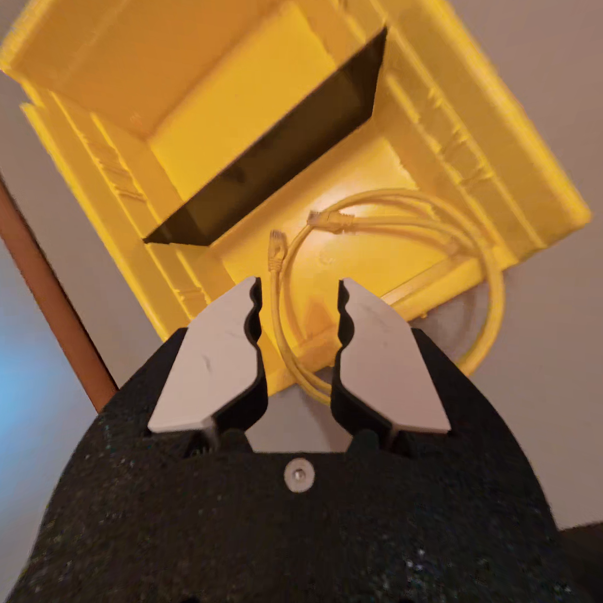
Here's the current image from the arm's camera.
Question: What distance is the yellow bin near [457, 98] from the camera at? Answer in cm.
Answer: Looks like 12.4 cm.

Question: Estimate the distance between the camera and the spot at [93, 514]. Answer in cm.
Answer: About 4.7 cm.

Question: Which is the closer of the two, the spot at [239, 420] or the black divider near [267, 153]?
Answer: Closer: the spot at [239, 420]

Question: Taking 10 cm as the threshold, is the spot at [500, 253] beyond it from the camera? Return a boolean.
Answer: true

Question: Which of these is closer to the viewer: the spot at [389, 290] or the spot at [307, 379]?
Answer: The spot at [307, 379] is the nearer one.

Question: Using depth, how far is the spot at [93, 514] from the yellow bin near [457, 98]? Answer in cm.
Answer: approx 19.6 cm

